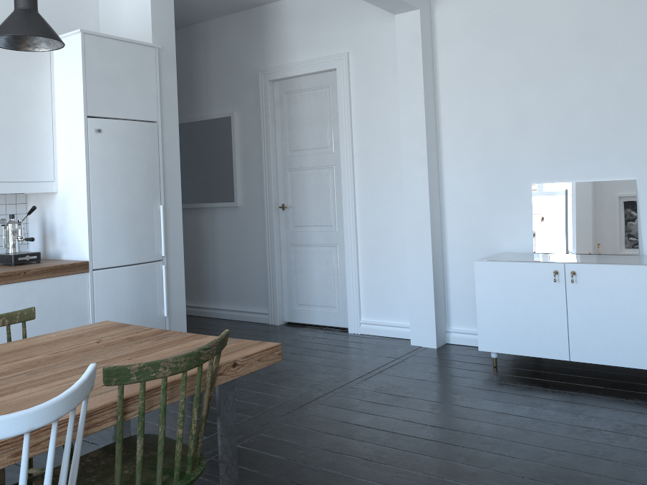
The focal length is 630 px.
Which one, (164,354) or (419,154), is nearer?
(164,354)

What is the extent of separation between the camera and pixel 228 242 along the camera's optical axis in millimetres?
6463

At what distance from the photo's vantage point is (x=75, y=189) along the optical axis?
13.5 feet

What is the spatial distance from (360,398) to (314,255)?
2.19 meters

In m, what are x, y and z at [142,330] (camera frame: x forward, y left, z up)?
(2.66, 0.75, -0.36)

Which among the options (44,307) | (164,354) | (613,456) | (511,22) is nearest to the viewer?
(164,354)

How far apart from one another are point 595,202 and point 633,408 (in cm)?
145

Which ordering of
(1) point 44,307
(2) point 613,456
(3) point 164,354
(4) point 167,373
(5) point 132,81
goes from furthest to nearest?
(5) point 132,81, (1) point 44,307, (2) point 613,456, (3) point 164,354, (4) point 167,373

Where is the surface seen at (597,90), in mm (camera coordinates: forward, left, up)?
(4289, -1903, 1054)

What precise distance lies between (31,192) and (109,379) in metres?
2.84

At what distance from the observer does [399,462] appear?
300cm

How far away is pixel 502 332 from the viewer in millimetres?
4288

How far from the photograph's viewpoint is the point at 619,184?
14.0 feet

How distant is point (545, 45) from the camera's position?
4.46 m

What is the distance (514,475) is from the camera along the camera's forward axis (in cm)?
282

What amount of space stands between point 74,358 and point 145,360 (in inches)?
11.1

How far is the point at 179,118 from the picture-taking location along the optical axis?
6.75 m

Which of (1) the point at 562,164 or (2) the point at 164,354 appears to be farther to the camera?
(1) the point at 562,164

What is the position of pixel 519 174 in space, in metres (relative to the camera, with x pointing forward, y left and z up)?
(4.66, -1.46, 0.50)

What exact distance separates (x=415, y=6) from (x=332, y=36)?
39.8 inches

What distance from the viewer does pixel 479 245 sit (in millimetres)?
4909

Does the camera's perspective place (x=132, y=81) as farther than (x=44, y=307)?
Yes

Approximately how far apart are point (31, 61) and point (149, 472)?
312 centimetres
